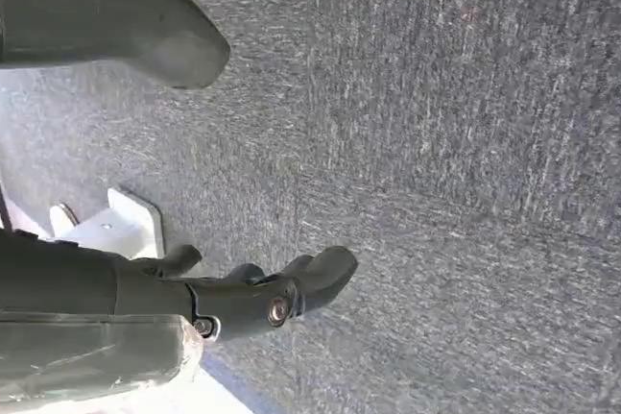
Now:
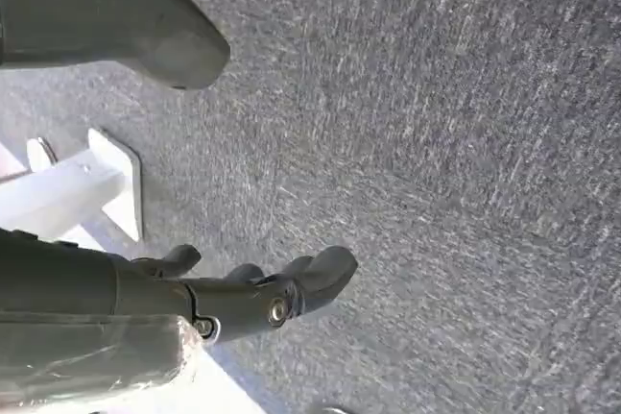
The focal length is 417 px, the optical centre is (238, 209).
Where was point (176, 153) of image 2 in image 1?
[194, 201]
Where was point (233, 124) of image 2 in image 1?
[248, 164]
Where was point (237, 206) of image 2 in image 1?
[261, 246]
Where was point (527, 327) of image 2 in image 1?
[592, 338]
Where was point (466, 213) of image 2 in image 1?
[501, 222]
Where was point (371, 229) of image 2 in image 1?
[403, 252]
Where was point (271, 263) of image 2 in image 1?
hidden
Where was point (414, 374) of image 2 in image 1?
[473, 405]
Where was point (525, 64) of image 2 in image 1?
[536, 63]
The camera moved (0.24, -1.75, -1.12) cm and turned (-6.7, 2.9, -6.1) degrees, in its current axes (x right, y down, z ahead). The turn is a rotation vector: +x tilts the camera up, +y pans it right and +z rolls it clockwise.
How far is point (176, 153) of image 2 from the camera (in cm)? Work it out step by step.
Same point in image 1: (194, 201)
Lens distortion: small
Corrected for the turn = (194, 201) rotated by (6.7, -2.9, 6.1) degrees = (176, 146)
Disparity in y = 146 - 153 = -7 px, too small to triangulate
Depth by eye ≈ 106.1 cm
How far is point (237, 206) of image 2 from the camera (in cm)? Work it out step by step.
Same point in image 1: (261, 246)
Lens distortion: small
Corrected for the turn = (261, 246) rotated by (6.7, -2.9, 6.1) degrees = (238, 198)
Disparity in y = 198 - 206 = -8 px, too small to triangulate
Depth by eye ≈ 93.8 cm
